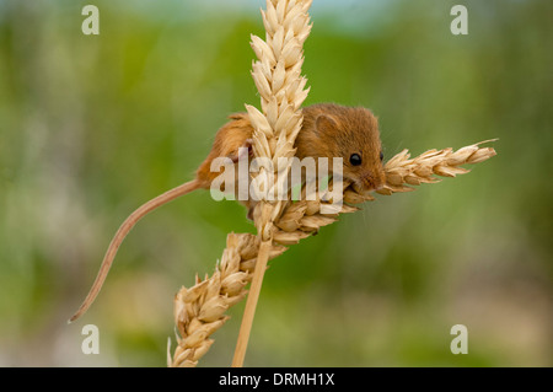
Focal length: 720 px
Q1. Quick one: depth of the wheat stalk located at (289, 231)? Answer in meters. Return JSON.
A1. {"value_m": 0.202}

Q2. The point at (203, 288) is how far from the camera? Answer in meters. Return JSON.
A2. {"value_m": 0.203}

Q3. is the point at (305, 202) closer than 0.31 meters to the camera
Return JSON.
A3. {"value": true}

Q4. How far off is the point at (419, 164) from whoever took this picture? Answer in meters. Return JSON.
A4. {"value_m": 0.214}

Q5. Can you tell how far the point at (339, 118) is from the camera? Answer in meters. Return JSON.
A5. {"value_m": 0.302}

